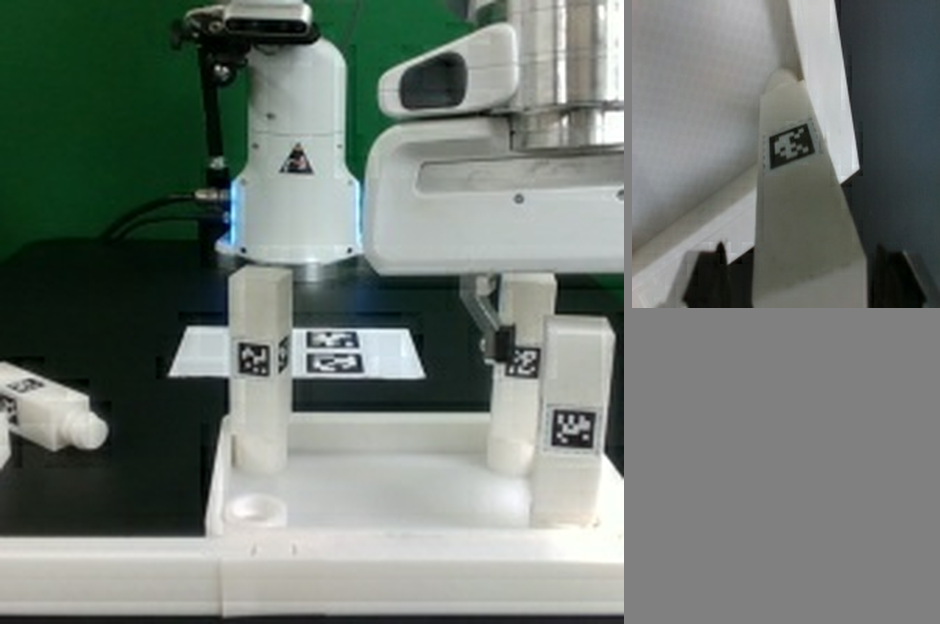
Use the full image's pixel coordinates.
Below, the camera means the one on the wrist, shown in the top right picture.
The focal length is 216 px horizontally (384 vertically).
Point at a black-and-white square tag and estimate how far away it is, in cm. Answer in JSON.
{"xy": [792, 145], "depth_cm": 10.7}
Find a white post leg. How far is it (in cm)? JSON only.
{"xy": [800, 206], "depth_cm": 8.1}
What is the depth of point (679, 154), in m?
0.183
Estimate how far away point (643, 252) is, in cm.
19.3
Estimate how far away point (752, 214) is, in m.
0.176
